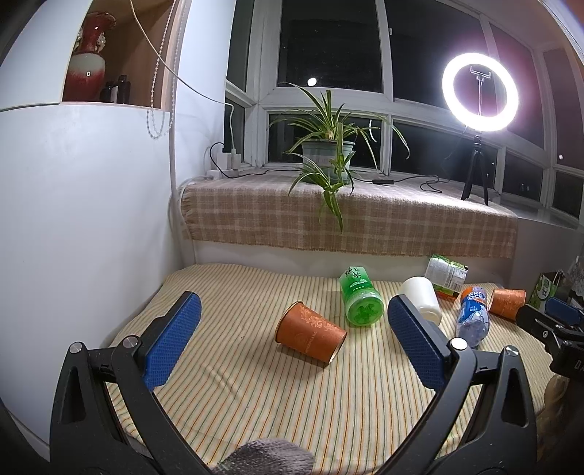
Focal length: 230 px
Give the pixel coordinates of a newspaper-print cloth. I can't find the newspaper-print cloth in this picture.
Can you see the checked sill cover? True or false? True
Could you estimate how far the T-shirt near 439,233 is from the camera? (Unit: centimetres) I can't see the T-shirt here.
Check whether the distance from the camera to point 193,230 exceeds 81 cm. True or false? False
